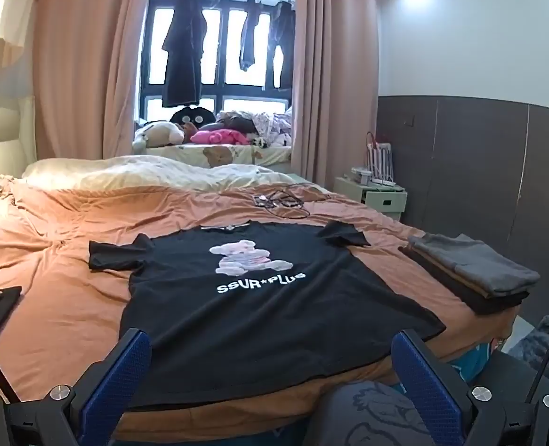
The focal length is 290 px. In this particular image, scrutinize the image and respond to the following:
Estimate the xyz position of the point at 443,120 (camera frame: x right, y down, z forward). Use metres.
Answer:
(1.101, -0.692, 1.588)

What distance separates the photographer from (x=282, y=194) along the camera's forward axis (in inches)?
51.62

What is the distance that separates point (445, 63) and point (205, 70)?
6.926 feet

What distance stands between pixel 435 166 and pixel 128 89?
2.049m

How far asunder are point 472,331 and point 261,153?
1.782m

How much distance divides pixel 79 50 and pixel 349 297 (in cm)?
210.3

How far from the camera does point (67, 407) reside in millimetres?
57

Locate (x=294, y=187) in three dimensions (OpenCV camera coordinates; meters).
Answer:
(0.096, -0.171, 1.386)

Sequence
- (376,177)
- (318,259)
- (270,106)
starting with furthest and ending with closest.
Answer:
1. (270,106)
2. (376,177)
3. (318,259)

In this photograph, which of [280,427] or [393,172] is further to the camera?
[393,172]

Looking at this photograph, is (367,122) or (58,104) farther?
(367,122)

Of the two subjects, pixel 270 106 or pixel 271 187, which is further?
pixel 270 106

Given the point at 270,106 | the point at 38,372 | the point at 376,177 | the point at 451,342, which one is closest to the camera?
the point at 38,372

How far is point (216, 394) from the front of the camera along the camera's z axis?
31.8 cm

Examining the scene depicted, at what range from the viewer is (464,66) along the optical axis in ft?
4.394

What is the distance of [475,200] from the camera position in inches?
55.94

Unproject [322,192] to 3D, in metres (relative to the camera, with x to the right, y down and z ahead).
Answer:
(0.231, -0.148, 1.390)

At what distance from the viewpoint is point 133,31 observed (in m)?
1.403

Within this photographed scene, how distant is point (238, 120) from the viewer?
2.100m

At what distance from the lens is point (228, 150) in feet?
6.455

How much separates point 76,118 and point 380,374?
2.114 m

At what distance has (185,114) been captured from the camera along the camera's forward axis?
93.66 inches

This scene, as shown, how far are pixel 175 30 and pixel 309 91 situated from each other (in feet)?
3.822
